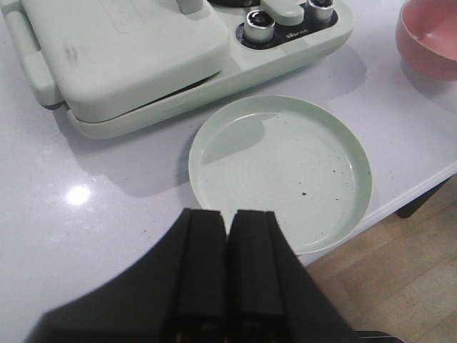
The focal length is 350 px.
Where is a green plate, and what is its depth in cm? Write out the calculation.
Location: (276, 153)
Endpoints: (195, 137), (368, 202)
Span in pixels = sqrt((368 - 195)^2 + (202 - 137)^2) = 185 px
Actual span ≈ 18.4 cm
Distance from the camera = focal length * actual span / span in pixels = 350 * 18.4 / 185 = 34.8 cm
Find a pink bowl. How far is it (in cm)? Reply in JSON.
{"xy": [425, 36], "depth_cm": 48.2}
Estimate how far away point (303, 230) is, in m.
0.33
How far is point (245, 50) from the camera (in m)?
0.38
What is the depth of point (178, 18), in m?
0.34
